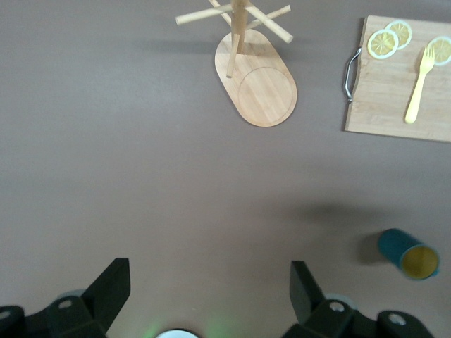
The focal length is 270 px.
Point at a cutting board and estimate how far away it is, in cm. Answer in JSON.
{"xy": [384, 84], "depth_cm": 58.3}
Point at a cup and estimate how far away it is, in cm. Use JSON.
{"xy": [414, 257], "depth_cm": 61.6}
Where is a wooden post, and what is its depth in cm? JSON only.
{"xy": [240, 17], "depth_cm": 38.7}
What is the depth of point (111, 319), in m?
0.13
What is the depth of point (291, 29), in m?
0.58
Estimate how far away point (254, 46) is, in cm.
57.8
